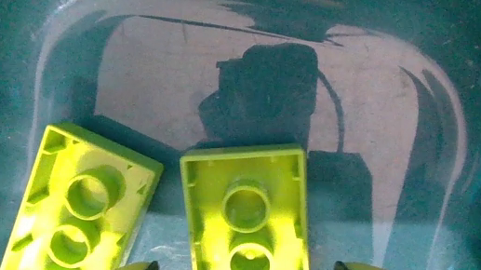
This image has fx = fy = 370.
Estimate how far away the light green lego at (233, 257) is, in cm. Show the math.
True span: about 3.1 cm
Opposite edges: (193, 260), (307, 254)
Span in pixels = sqrt((307 - 193)^2 + (260 - 254)^2) = 114 px
Distance = focal length * true span / span in pixels = 370 * 3.1 / 114 = 10.1 cm
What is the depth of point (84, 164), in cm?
10.0
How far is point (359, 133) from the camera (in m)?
0.102
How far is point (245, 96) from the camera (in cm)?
10.3
